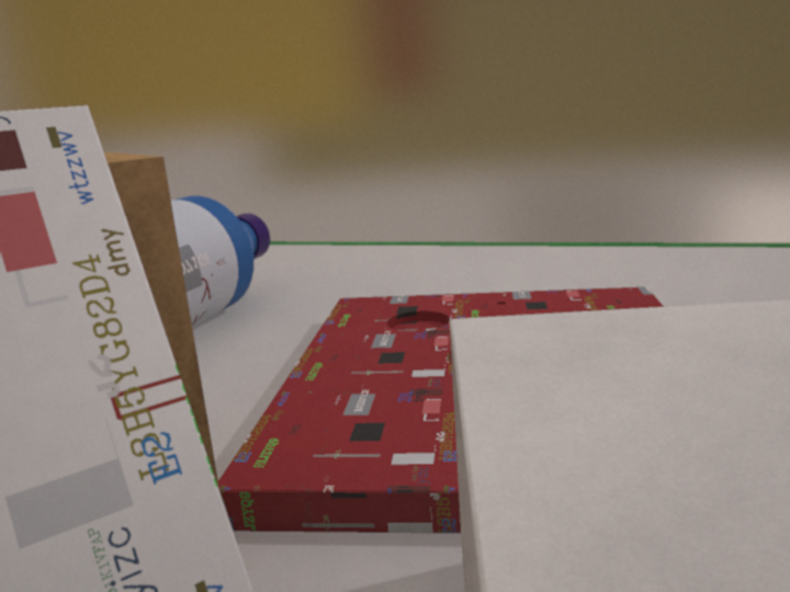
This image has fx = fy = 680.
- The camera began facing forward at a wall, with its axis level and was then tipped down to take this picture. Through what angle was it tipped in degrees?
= 16
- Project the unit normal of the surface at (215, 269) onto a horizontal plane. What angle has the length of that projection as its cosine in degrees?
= 1
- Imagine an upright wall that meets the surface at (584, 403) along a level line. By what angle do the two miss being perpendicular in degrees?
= 0
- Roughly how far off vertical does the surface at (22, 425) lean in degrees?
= 33
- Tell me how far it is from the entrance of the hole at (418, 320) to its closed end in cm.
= 0.5
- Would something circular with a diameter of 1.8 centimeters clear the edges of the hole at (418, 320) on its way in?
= yes
